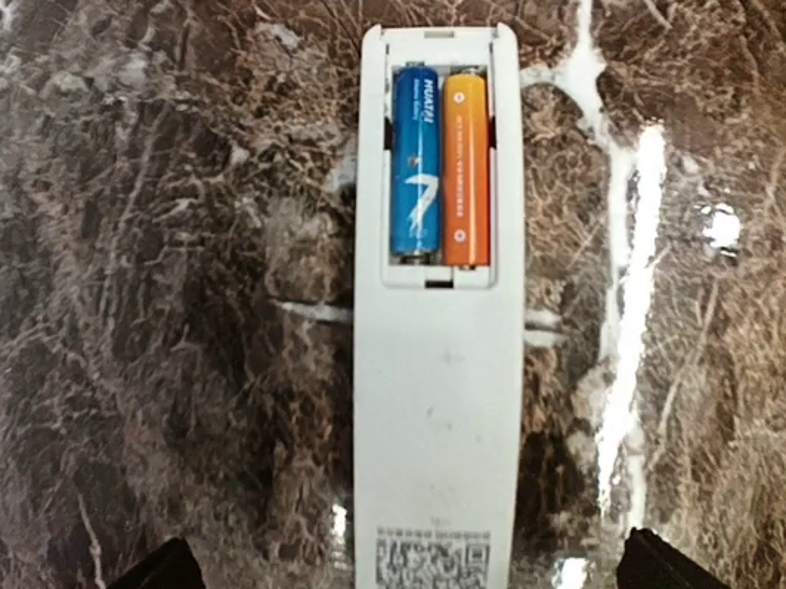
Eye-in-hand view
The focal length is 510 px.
In the camera image, which side of the gripper is the orange battery seen at column 466, row 182 on: left or right? right
Looking at this image, if the gripper moves 8 centimetres forward, will the fingertips stop short of the orange battery seen at column 466, row 182? no
In the camera frame, which vertical direction should the end effector take to move away from the blue battery seen at column 417, row 163: up or down? down
